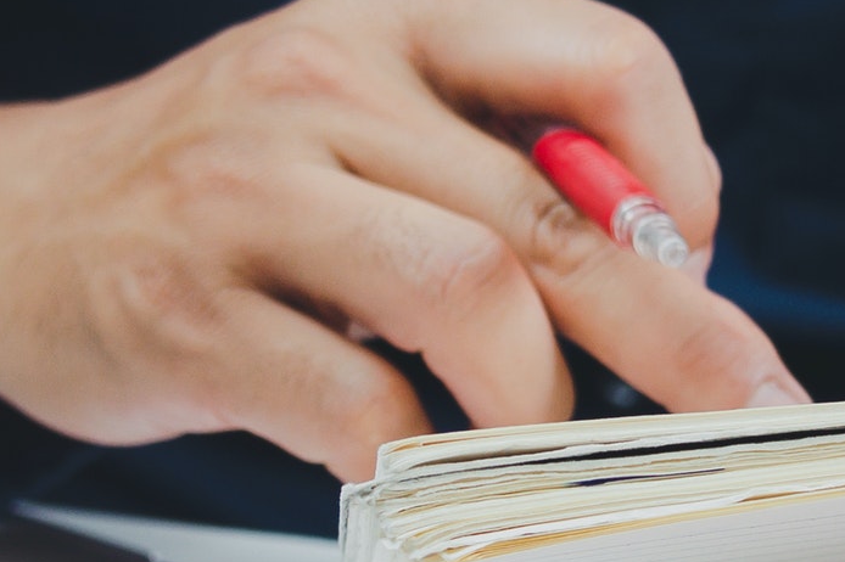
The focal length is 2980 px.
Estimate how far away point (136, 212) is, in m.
0.588
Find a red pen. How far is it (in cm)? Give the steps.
Location: (608, 195)
Edges: (542, 134), (686, 263)
Size in the image = √((686 - 542)² + (263 - 134)²) = 193 px
Physical size ≈ 3.5 cm
Depth = focal length × physical size / size in the image = 2980 × 3.5 / 193 = 54.0 cm
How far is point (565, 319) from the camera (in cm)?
55.9
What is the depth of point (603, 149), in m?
0.556
